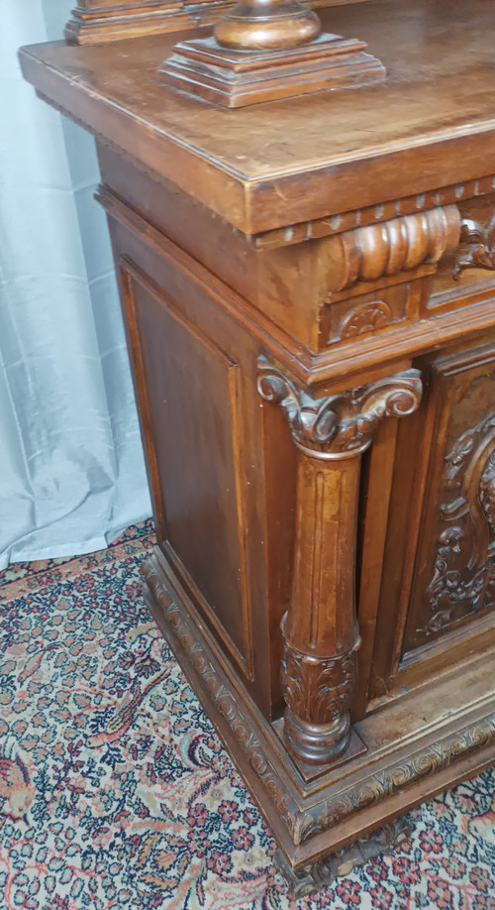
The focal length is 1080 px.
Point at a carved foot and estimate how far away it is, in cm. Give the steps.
Location: (343, 859)
Endpoints: (287, 883), (411, 829)
Apparent size = √((411 − 287)² + (883 − 829)²) = 135 px
Actual size ≈ 18.2 cm
Depth = focal length × actual size ÷ apparent size = 1080 × 18.2 ÷ 135 = 145.6 cm
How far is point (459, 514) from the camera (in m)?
1.306
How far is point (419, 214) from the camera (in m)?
0.954
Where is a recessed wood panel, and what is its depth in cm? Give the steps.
Location: (195, 458)
Endpoints: (133, 268), (246, 672)
Apparent size = √((246 − 133)² + (672 − 268)²) = 420 px
Actual size ≈ 54.8 cm
Depth = focal length × actual size ÷ apparent size = 1080 × 54.8 ÷ 420 = 140.9 cm
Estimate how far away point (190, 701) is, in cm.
171.1
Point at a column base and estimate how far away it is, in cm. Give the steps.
Location: (269, 70)
Endpoints: (162, 72), (382, 64)
Apparent size = √((382 − 162)² + (72 − 64)²) = 220 px
Actual size ≈ 21.2 cm
Depth = focal length × actual size ÷ apparent size = 1080 × 21.2 ÷ 220 = 104.1 cm
